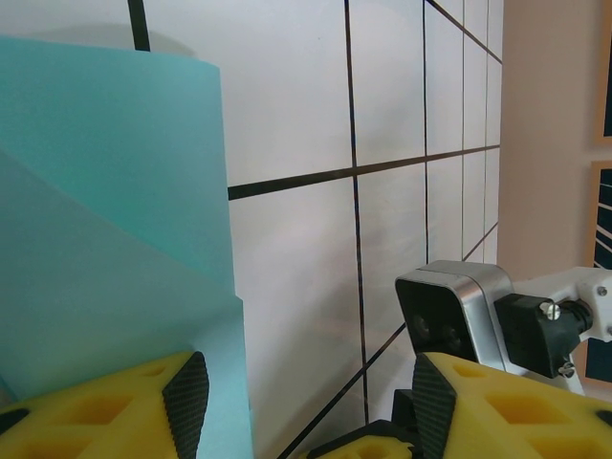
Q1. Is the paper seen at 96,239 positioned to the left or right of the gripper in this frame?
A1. left

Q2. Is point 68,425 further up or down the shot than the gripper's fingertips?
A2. down

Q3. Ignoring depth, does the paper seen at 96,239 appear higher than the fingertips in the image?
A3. yes

